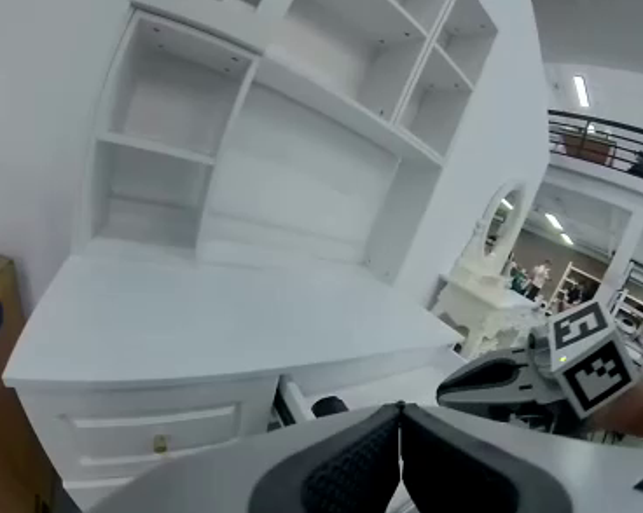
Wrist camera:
[request] closer one? the spot at (294, 49) / the spot at (509, 435)
[reply] the spot at (509, 435)
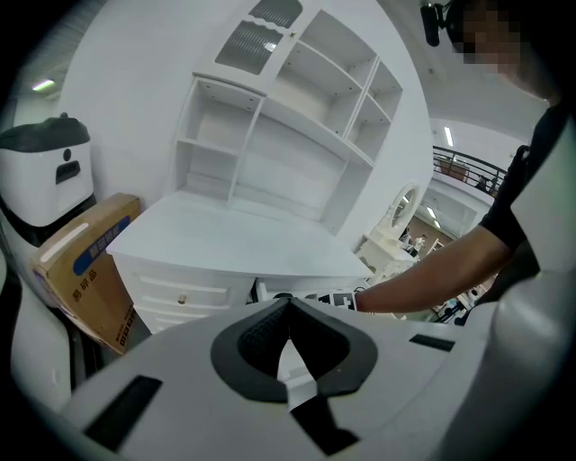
[request] closer one? the spot at (235, 330) / the spot at (300, 119)
[reply] the spot at (235, 330)
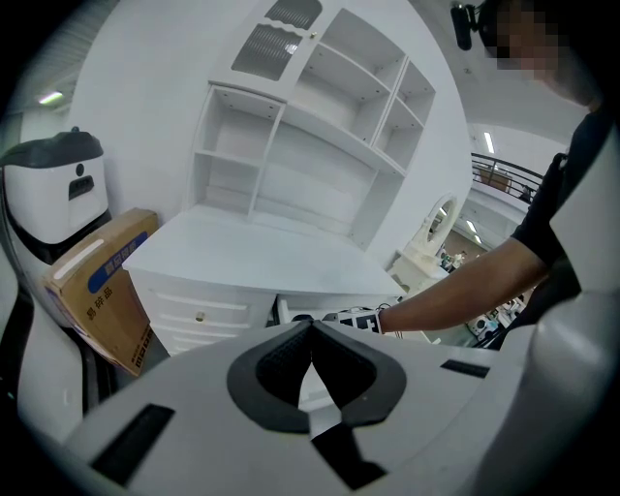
[request] closer one? the spot at (413, 265) / the spot at (374, 216)
[reply] the spot at (374, 216)
